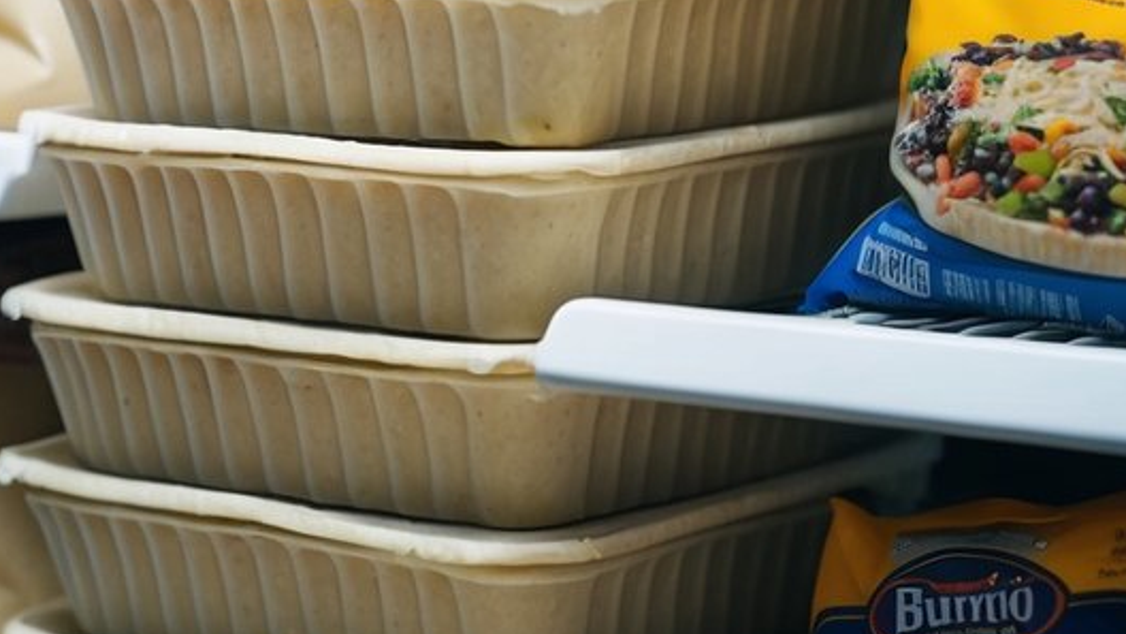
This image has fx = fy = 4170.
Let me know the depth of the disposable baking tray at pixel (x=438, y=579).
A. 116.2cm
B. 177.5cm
A
